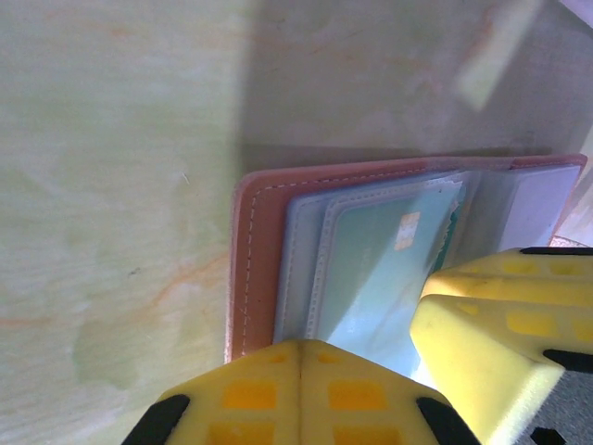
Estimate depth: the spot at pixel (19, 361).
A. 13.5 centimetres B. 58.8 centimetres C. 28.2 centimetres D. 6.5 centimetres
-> D
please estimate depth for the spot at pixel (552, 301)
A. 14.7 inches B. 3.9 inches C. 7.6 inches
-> B
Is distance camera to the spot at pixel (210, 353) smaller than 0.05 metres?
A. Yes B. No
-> B
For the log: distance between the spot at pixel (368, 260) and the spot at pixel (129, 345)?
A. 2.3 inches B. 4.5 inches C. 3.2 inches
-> A
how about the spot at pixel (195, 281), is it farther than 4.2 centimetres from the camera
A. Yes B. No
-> A
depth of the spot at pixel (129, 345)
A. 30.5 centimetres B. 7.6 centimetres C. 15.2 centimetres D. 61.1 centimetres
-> B
